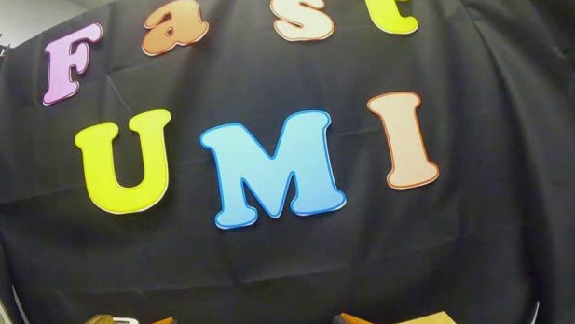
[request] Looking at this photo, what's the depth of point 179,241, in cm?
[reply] 74.0 cm
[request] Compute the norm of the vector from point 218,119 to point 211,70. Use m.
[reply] 0.176 m
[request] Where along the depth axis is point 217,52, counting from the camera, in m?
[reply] 0.823 m
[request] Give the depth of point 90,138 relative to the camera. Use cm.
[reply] 75.9 cm
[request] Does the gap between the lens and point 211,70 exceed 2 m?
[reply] no
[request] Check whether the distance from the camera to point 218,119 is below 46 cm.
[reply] no
